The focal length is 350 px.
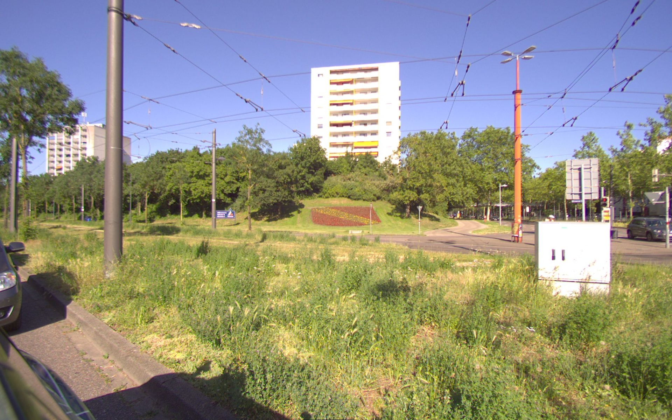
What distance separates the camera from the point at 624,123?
4493 centimetres

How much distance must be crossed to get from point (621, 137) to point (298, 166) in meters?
43.0

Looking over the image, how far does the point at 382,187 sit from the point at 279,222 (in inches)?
678

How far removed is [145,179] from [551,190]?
251 feet

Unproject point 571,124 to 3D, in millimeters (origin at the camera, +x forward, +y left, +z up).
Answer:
(14686, -10120, 3451)

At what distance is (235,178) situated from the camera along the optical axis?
2195 inches

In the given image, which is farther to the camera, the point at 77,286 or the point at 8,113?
the point at 8,113

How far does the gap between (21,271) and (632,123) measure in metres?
59.3

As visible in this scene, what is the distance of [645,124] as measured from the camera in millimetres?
37321

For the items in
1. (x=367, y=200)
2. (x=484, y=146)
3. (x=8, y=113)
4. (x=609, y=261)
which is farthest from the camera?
(x=484, y=146)

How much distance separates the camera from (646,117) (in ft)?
124

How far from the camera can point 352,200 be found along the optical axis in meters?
53.7

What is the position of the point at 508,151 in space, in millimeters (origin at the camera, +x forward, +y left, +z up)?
(68350, -34672, 10985)

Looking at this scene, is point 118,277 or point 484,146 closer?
point 118,277

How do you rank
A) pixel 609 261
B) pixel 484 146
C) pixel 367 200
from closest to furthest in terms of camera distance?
pixel 609 261 < pixel 367 200 < pixel 484 146

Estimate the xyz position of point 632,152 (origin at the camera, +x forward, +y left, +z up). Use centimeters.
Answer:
(4416, -3816, 691)

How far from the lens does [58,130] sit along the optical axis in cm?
1514

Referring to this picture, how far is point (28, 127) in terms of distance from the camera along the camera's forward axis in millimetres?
16096

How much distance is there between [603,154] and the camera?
1819 inches

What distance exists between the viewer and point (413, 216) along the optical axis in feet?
163

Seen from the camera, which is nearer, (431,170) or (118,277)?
(118,277)

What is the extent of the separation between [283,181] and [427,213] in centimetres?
2503

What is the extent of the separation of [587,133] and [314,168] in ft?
142
